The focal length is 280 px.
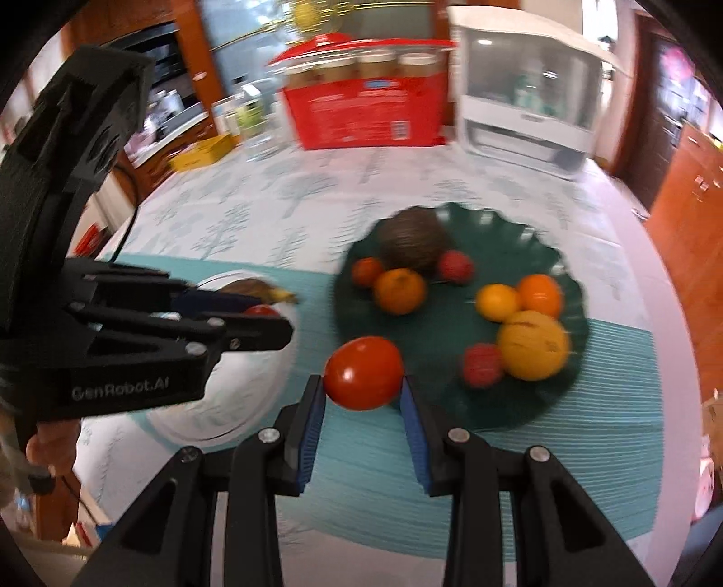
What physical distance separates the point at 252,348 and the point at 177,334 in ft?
0.141

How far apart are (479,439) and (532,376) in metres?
0.125

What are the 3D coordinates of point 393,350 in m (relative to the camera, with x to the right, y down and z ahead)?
(0.014, 0.018, 0.121)

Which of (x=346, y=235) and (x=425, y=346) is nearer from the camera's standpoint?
(x=425, y=346)

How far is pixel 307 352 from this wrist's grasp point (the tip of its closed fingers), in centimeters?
11.9

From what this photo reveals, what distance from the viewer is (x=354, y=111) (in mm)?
395

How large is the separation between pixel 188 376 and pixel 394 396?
0.085 m

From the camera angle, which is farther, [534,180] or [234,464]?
[534,180]

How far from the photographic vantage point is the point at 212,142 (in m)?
0.548

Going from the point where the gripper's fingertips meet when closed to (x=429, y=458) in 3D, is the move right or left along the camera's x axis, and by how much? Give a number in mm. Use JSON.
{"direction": "right", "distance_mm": 18}

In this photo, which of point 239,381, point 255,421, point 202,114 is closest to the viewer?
point 255,421

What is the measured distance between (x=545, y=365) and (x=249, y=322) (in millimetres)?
186

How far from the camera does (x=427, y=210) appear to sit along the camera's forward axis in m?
0.242

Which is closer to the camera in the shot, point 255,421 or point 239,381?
point 255,421

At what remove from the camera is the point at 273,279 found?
0.957 feet

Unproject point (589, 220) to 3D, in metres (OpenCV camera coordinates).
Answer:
(0.344, -0.137, 0.297)

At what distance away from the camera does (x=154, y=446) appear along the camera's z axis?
0.192 m

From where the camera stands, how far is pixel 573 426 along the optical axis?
16.5 centimetres

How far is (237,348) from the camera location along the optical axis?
0.114m

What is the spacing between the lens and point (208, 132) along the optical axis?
1.354 metres

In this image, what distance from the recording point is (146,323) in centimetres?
7.6

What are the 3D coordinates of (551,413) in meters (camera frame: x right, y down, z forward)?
(0.155, 0.085, 0.176)

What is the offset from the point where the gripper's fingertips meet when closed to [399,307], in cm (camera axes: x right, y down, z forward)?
(2.9, -3.9, 9.2)

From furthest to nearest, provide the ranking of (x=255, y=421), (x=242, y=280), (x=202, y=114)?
(x=202, y=114)
(x=242, y=280)
(x=255, y=421)

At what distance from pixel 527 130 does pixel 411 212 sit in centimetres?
30.8

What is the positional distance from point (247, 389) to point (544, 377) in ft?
0.788

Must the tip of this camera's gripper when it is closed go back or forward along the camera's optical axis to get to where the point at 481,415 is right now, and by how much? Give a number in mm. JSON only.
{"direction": "forward", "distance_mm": 40}
